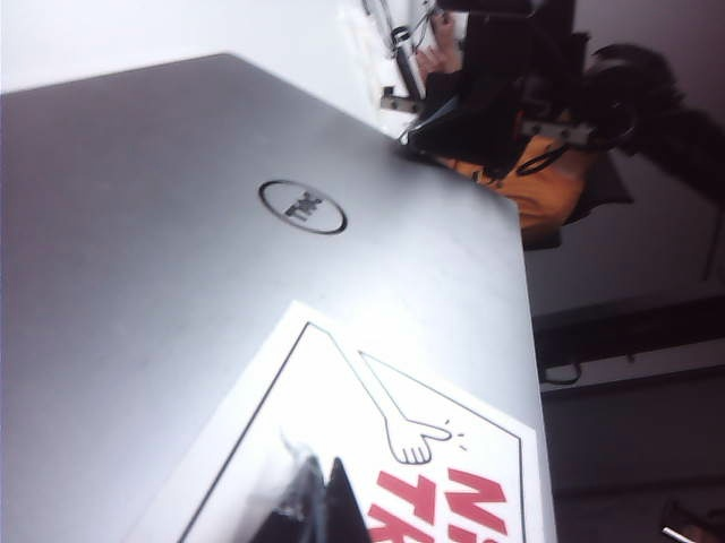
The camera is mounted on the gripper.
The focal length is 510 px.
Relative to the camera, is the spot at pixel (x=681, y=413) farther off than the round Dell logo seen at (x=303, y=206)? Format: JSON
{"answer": true}
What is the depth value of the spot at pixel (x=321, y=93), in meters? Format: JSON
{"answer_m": 0.55}
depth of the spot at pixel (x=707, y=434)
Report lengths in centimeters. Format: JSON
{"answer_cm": 209}
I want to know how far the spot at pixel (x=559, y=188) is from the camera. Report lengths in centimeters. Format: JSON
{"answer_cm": 113}
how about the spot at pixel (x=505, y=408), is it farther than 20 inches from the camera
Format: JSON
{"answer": false}
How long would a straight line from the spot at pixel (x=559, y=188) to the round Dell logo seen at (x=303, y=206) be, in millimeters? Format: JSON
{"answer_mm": 1004}
